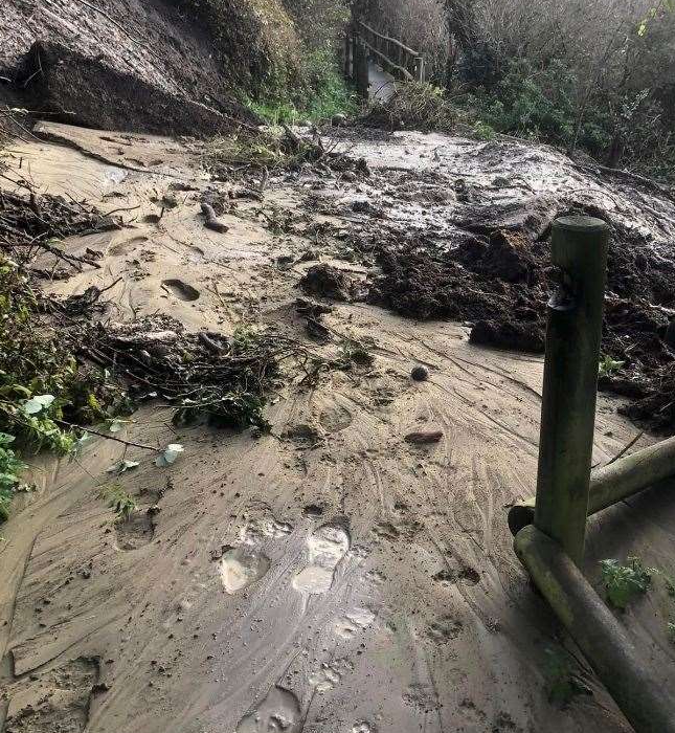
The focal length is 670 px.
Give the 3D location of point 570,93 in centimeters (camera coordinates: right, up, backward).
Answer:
(538, 629, -1508)

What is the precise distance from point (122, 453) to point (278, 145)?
6.83m

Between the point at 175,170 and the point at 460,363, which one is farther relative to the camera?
the point at 175,170

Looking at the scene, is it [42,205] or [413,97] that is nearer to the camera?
[42,205]

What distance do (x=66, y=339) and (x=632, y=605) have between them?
358cm

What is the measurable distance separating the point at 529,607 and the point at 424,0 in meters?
18.9

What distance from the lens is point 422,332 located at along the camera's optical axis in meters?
5.28

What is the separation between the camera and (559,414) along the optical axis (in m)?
2.59

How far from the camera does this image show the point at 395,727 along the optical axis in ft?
8.26

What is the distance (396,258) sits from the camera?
621cm

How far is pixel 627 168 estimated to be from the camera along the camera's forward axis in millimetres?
13947

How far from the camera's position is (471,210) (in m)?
7.60

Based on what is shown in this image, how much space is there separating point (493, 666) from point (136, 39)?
10.2 m

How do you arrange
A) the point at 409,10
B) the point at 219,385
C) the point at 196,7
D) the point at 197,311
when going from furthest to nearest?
1. the point at 409,10
2. the point at 196,7
3. the point at 197,311
4. the point at 219,385

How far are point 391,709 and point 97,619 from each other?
4.22 feet

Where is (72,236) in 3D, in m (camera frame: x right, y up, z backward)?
(-2.31, 1.14, -5.86)

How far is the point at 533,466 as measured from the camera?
3857mm

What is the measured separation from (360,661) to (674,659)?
49.7 inches

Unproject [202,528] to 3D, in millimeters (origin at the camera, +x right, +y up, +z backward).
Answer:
(-661, -788, -3366)

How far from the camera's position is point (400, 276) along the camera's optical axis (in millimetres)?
5884

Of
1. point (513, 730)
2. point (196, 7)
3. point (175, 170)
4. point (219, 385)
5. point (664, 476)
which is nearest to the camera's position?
point (513, 730)

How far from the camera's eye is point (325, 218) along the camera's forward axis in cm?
731
